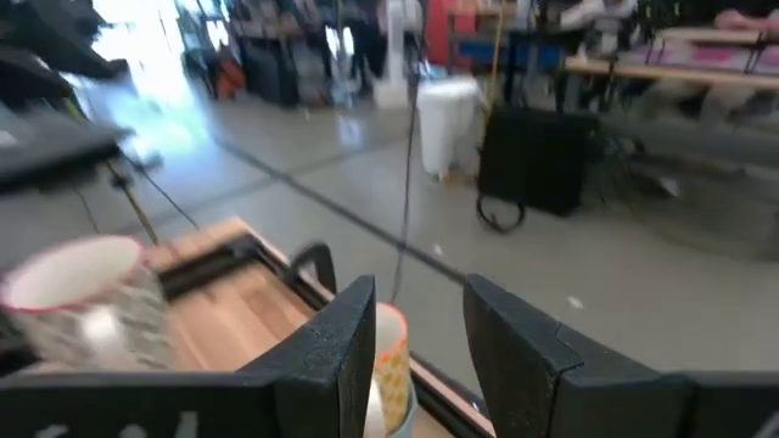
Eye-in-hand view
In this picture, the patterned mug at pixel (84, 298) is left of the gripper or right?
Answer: left
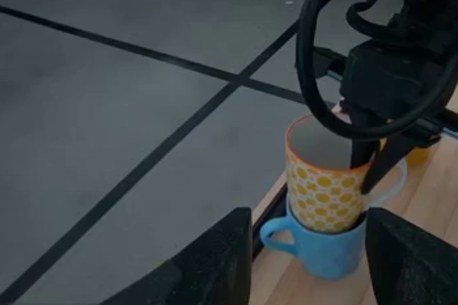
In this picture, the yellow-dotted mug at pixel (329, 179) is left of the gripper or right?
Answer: right
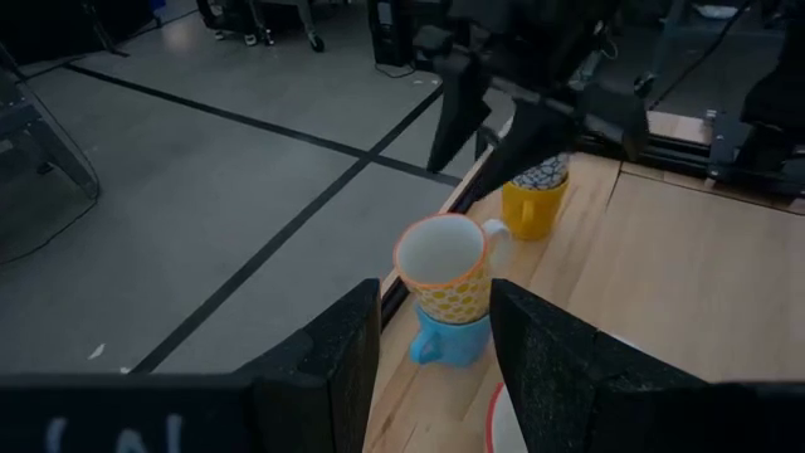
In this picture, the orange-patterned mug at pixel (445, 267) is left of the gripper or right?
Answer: right
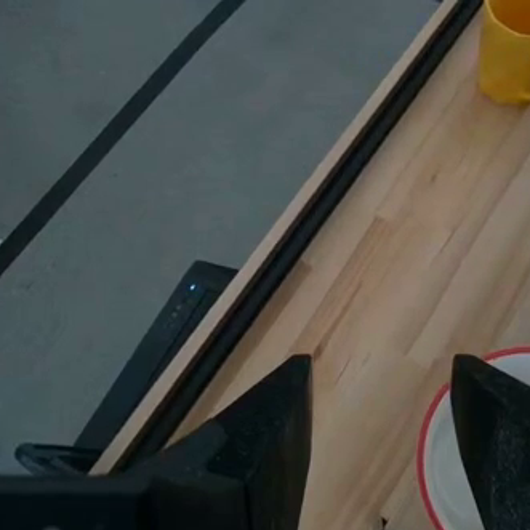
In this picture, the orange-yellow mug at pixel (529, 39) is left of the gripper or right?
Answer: right
